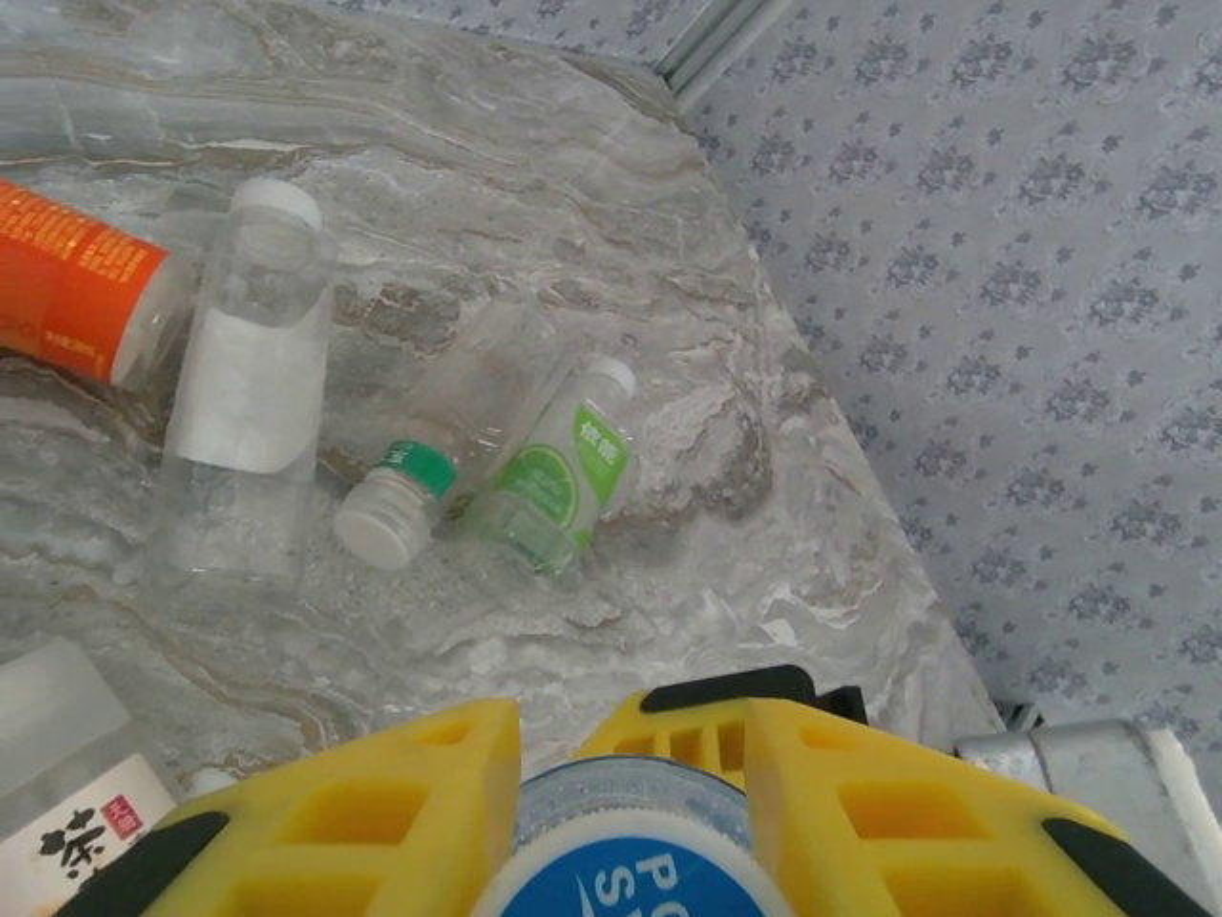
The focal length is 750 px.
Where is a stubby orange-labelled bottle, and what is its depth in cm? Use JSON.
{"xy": [90, 295], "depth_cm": 26.8}
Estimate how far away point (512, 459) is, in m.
0.380
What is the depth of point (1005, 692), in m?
0.736
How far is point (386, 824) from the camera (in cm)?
7.1
